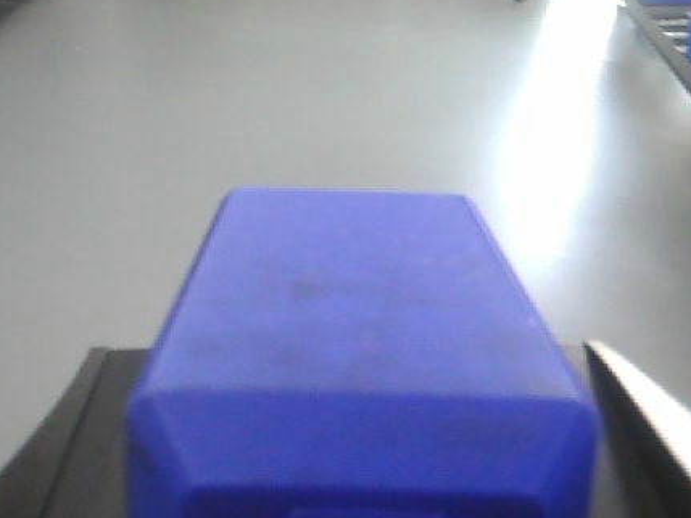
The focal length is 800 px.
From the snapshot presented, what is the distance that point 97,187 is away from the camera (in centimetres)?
199.8

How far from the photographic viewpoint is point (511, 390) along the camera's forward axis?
7.8 cm

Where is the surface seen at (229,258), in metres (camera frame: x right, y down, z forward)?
(-0.015, 0.000, 0.101)

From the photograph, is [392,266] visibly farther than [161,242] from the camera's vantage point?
No

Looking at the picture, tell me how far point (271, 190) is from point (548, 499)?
67 mm

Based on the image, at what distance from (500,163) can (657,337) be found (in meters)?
0.77

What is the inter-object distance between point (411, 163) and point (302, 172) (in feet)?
1.07

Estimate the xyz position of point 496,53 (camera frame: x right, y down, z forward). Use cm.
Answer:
(59.7, -80.9, 305.9)

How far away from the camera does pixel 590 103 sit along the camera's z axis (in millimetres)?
2733

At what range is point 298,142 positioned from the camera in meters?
2.31

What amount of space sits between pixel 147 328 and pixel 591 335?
920 mm

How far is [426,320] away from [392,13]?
343.9cm

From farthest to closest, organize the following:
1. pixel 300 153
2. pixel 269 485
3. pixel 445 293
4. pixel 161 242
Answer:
1. pixel 300 153
2. pixel 161 242
3. pixel 445 293
4. pixel 269 485

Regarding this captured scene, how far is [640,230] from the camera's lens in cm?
206.5

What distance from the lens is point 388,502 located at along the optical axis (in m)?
0.07

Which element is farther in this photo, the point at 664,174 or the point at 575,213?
the point at 664,174

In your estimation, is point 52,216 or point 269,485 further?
point 52,216

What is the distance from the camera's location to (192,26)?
3001 millimetres

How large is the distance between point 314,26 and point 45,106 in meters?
1.21

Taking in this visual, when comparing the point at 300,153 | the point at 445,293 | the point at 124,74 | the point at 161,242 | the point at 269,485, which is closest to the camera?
the point at 269,485

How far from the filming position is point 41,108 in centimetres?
231.3

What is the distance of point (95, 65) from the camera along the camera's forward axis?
261.4cm

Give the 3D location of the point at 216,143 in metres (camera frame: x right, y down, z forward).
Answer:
(-0.369, -0.331, 2.250)
